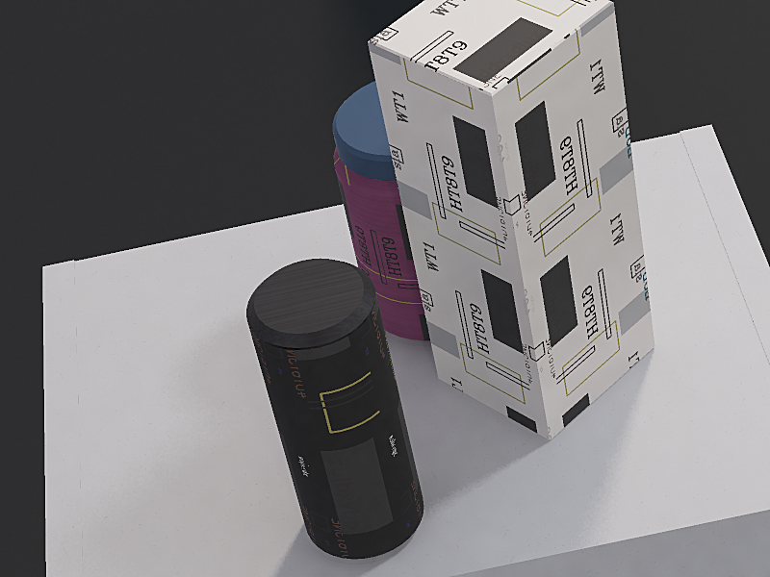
Query: From where this photo was taken, how far away is point x=37, y=461 in m? A rough figure will do.
Result: ~3.11 m.
Query: From the camera, how far is the can seen at x=337, y=406 in m? A rough figure will do.
Result: ~0.89 m.
Query: Is the camera more than 0.47 m away from the box seen at x=519, y=198? True or false?
Result: True.
Query: For this image, determine the depth of point x=741, y=206. Measure in m. A rough figure will do.
Result: ~1.09 m.
Query: distance from camera to point x=223, y=22 in m? A rough figure will do.
Result: ~3.86 m.
Query: Determine the additional camera distance of point x=214, y=213 over point x=628, y=175. Measure in m. A rough figure will do.
Result: ~2.51 m.
Query: From where this photo was taken, how far away is point x=299, y=266 in m? A rough figure will do.
Result: ~0.90 m.
Query: What's the distance between point x=741, y=206 and point x=37, y=461 in m? A rough figure will do.
Result: ~2.15 m.
